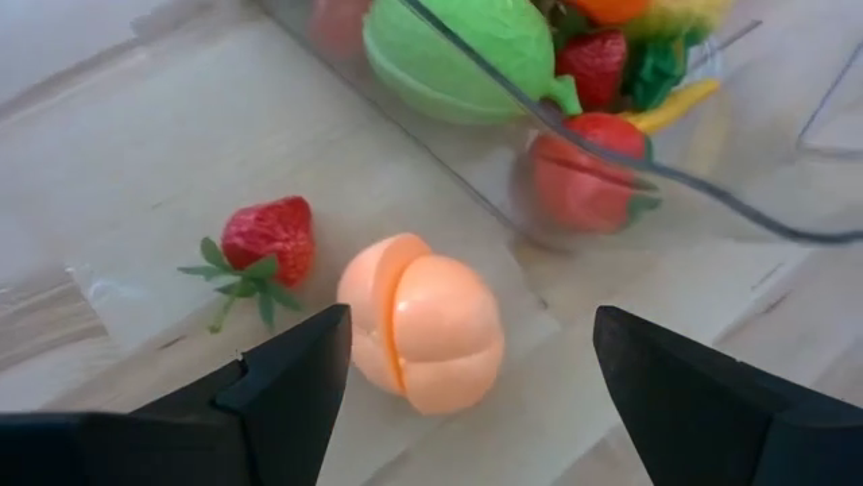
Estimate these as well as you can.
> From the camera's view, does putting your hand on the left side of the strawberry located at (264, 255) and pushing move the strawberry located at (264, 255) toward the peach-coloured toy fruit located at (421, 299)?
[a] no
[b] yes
b
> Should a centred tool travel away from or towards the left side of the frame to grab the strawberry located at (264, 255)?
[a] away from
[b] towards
b
